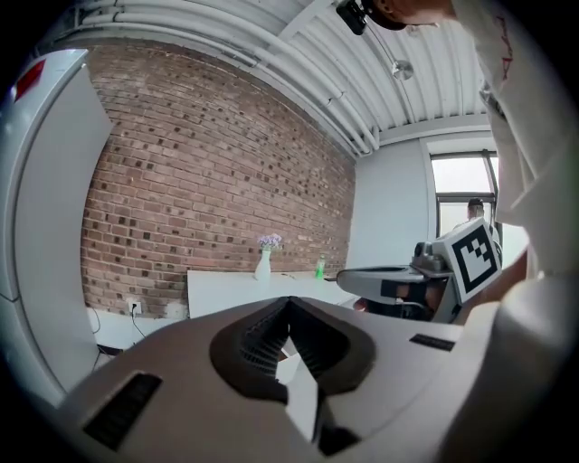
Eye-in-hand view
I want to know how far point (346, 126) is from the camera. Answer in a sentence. I'd estimate 4.4 ft.
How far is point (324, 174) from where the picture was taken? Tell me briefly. Maybe 5.0 ft.
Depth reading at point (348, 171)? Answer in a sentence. I'd say 6.2 ft.
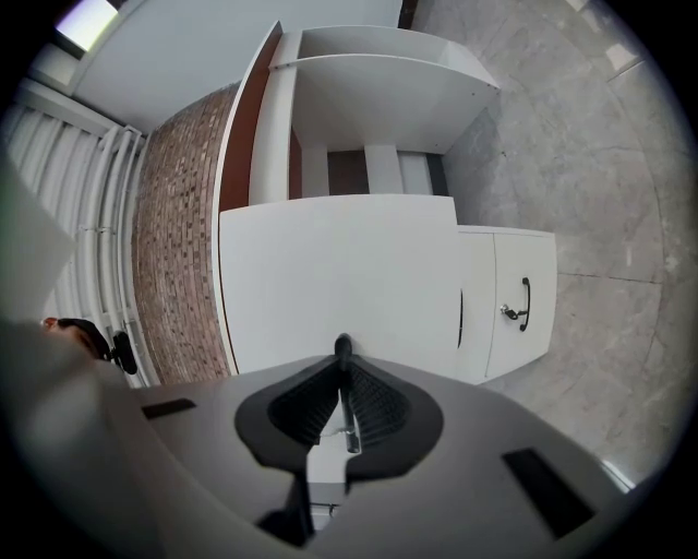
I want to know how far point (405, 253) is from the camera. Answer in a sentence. I'd estimate 0.3 ft.
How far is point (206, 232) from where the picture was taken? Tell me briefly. Maybe 2.7 ft.
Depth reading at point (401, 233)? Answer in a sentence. I'd say 0.3 ft.
